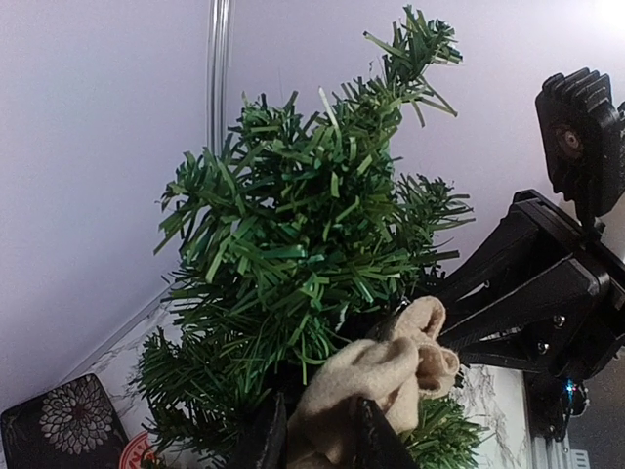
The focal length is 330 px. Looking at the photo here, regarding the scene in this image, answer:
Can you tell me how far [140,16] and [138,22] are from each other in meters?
0.013

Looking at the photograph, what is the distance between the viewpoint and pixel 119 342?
501 millimetres

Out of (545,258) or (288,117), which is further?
(545,258)

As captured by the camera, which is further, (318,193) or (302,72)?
(302,72)

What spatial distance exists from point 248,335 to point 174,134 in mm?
593

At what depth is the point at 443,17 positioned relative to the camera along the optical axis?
457mm

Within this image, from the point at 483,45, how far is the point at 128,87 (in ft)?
2.001

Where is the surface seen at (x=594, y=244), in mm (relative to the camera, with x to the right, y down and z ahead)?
(134, 2, 121)

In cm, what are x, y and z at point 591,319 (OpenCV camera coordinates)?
(13.4, 3.8, 12.0)

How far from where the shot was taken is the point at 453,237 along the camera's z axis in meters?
0.631

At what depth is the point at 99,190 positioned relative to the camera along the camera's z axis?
448 millimetres

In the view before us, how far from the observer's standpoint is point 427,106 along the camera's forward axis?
541mm

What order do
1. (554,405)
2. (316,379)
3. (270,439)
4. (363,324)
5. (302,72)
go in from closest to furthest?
(270,439) → (316,379) → (363,324) → (554,405) → (302,72)

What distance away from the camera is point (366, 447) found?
0.069 m

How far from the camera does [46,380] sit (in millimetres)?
379

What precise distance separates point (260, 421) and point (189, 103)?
2.188ft

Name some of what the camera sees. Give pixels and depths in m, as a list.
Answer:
- beige bow (391, 362): 0.093 m

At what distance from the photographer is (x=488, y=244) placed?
5.81 inches
